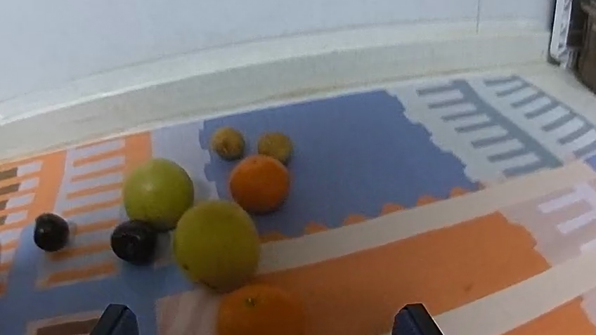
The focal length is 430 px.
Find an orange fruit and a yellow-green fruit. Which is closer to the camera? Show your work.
Orange fruit: pixel (260, 324), depth ≈ 18.8 cm
Yellow-green fruit: pixel (214, 239), depth ≈ 22.1 cm
Depths: 18.8 < 22.1
Closer: orange fruit
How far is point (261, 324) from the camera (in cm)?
18.8
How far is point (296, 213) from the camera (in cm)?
29.1
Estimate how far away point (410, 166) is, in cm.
32.1
